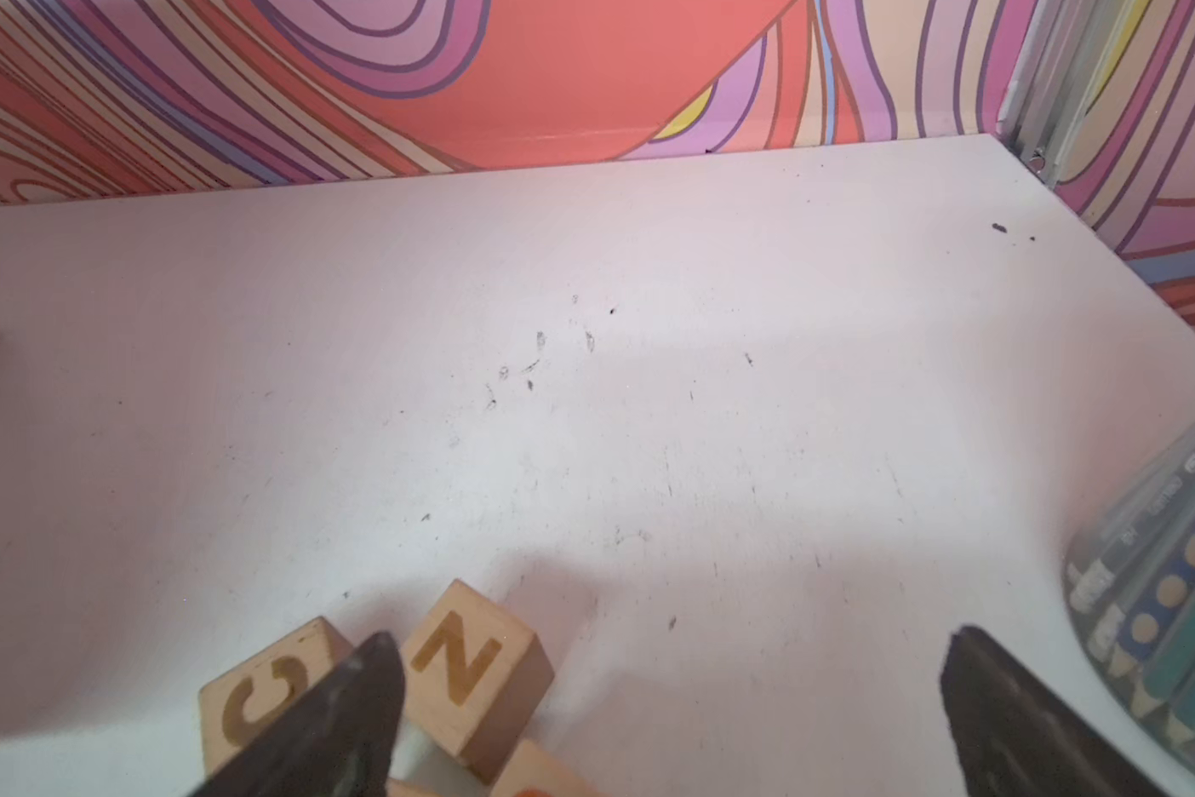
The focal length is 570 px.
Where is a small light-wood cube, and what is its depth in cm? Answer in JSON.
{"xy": [471, 656], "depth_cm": 14.8}
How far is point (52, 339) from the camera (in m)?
0.282
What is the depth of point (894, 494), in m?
0.212
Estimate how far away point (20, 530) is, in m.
0.209
